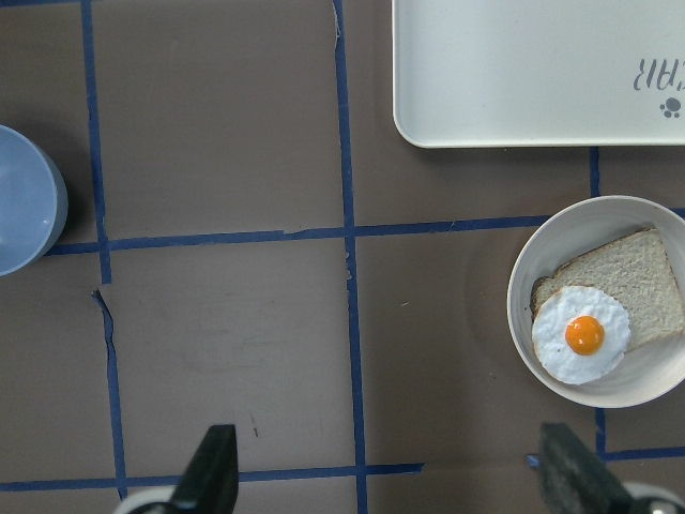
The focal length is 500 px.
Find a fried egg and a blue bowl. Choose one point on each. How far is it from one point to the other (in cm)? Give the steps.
Fried egg: pixel (581, 326), depth ≈ 45.7 cm
Blue bowl: pixel (34, 203), depth ≈ 47.9 cm
Gap in the image plane ≈ 53.1 cm
Depth gap = 47.9 - 45.7 = 2.2 cm
Distance = sqrt(gap in the image plane^2 + depth gap^2) = sqrt(53.1^2 + 2.2^2) = 53.1 cm
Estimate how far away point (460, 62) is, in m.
0.477
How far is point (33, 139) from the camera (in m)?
0.483
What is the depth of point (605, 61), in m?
0.476
